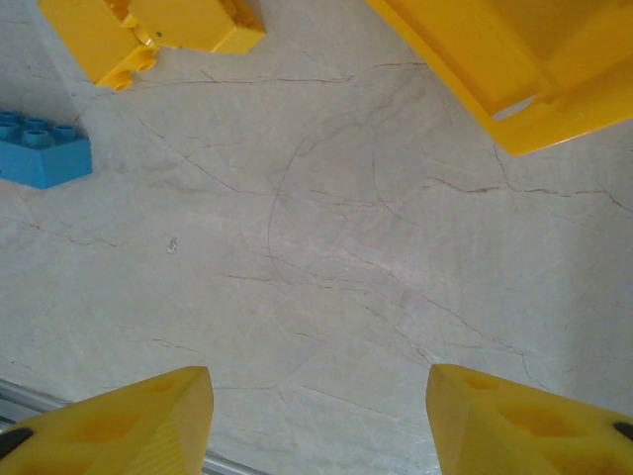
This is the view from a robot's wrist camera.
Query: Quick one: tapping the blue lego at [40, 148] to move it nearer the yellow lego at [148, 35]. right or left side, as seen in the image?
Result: left
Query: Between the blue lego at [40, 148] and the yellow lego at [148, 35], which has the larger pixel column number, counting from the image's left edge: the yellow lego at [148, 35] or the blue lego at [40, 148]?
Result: the yellow lego
